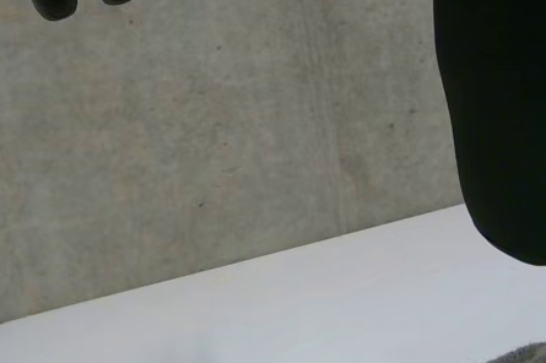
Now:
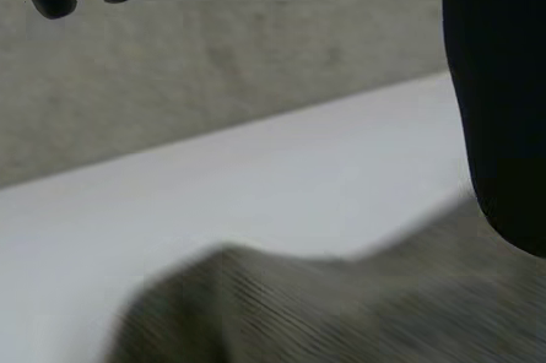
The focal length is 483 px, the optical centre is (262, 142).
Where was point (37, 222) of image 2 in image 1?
[190, 327]
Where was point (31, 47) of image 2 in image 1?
[185, 159]
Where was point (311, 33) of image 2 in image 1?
[440, 139]
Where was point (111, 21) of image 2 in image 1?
[254, 134]
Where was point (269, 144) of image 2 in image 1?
[402, 254]
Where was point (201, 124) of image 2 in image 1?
[332, 227]
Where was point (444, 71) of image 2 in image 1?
out of view
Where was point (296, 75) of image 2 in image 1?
[425, 180]
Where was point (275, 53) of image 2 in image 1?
[404, 159]
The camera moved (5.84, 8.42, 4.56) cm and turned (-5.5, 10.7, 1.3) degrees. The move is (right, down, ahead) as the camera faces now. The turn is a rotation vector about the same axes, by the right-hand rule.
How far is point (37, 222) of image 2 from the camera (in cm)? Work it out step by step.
In image 1: (190, 327)
Lens distortion: small
Corrected for the turn = (190, 327) rotated by (5.5, -10.7, -1.3) degrees = (102, 285)
Parallax in x = 102 - 37 = 65 px
Pixels from centre = 102 - 262 = -160 px
Depth = (focal length · move right - pixels from centre · move ahead) / parallax = (483 · 5.84 - (-160) · 4.56) / 65 = (2820.72 - (-729.6)) / 65 = 3550.32 / 65 = 54.6 cm
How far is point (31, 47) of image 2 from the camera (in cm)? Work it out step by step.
In image 1: (185, 159)
Lens distortion: small
Corrected for the turn = (185, 159) rotated by (5.5, -10.7, -1.3) degrees = (88, 115)
Parallax in y = 115 - 47 = 68 px
Pixels from centre = 115 - 142 = -27 px
Depth = (focal length · move down - pixels from centre · move ahead) / parallax = (483 · 8.42 - (-27) · 4.56) / 68 = (4066.86 - (-123.12)) / 68 = 4189.98 / 68 = 61.6 cm
